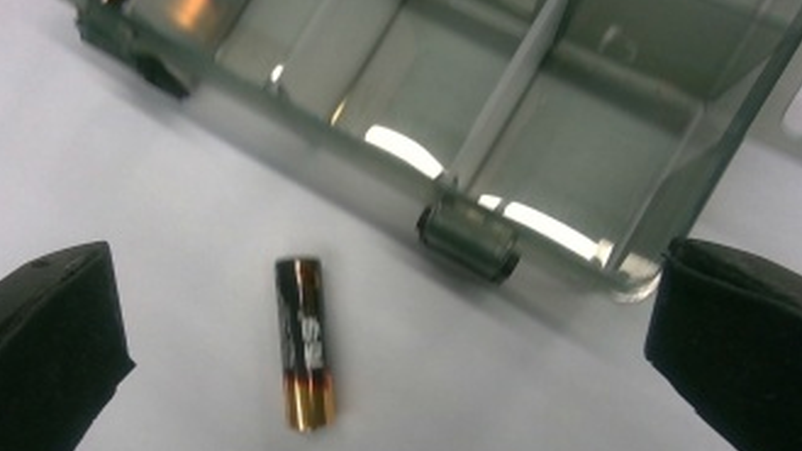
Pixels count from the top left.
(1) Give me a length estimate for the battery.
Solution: About 49mm.
